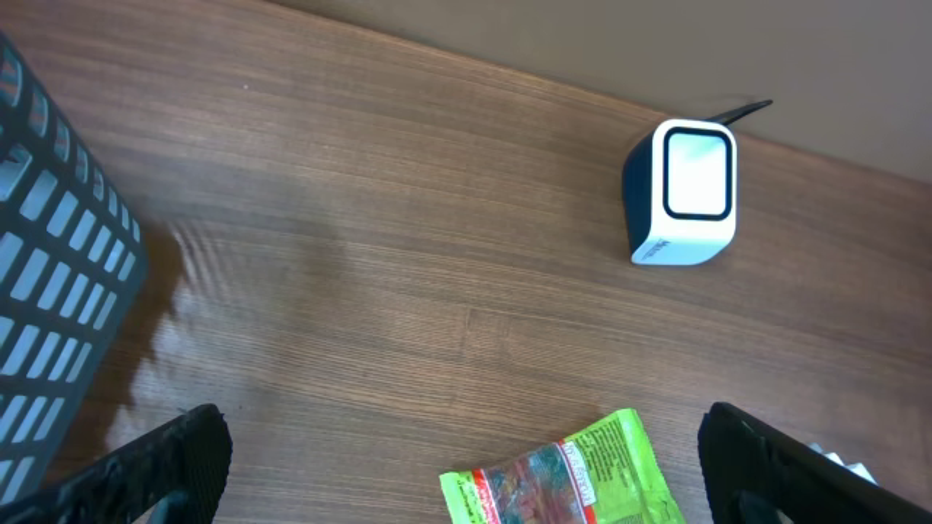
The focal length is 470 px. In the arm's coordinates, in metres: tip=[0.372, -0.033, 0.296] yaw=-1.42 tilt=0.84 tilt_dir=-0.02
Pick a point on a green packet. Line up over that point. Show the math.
Green packet: pixel (587, 479)
Where the gripper would land: (391, 440)
Gap right in the image ≈ 0.159 m
Gap up in the image ≈ -0.028 m
Image right, in the arm's axes = (cos(yaw), sin(yaw)) = (cos(-1.42), sin(-1.42)) = (0.150, -0.989)
Image up, in the arm's axes = (-sin(yaw), cos(yaw)) = (0.989, 0.150)
Move = gap right × image right + gap up × image up = 0.159 × (0.150, -0.989) + (-0.028) × (0.989, 0.150) = (-0.004, -0.161) m
Goal = tip + move = (0.372, -0.033) + (-0.004, -0.161) = (0.368, -0.194) m
Length of the move = √((-0.004)² + (-0.161)²) = 0.161 m
Lined up already (within 0.02 m)? 0.161 ≥ 0.02, so no
